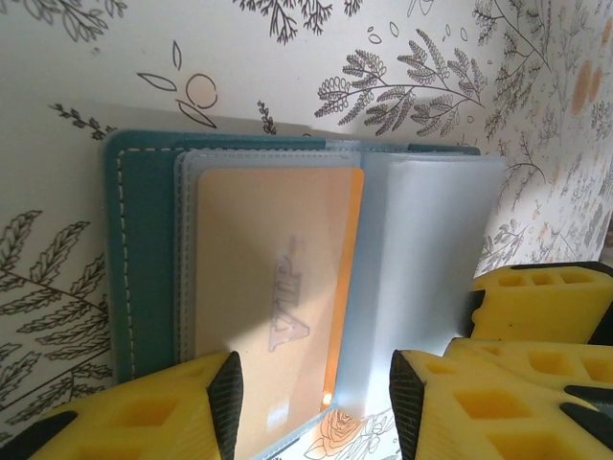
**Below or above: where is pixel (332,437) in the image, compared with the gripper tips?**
Below

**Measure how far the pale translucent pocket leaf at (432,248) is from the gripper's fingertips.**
6.4 centimeters

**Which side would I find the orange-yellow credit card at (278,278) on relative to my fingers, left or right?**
Left

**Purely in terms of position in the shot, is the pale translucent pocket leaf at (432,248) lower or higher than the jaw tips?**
Higher

